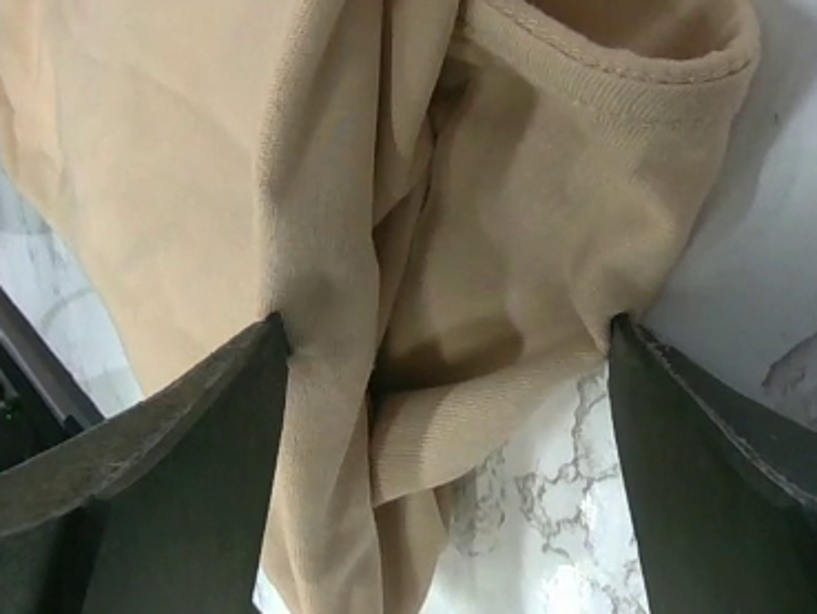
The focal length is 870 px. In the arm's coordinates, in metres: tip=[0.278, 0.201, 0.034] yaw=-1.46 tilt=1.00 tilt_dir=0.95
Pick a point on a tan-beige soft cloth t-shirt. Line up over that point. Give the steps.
Tan-beige soft cloth t-shirt: at (342, 74)
Going straight down, the gripper lands at: (506, 321)
Gap right in the picture ≈ -0.007 m
Gap up in the picture ≈ 0.046 m
Picture right, in the arm's axes = (cos(yaw), sin(yaw)) = (cos(-1.46), sin(-1.46)) = (0.111, -0.994)
Picture up, in the arm's axes = (-sin(yaw), cos(yaw)) = (0.994, 0.111)
Move = gap right * picture right + gap up * picture up = -0.007 * (0.111, -0.994) + 0.046 * (0.994, 0.111) = (0.045, 0.012) m
New position = tip + move = (0.278, 0.201) + (0.045, 0.012) = (0.323, 0.213) m
Length of the move = sqrt(0.045^2 + 0.012^2) = 0.047 m
Lined up already (within 0.02 m)? 0.047 >= 0.02, so no
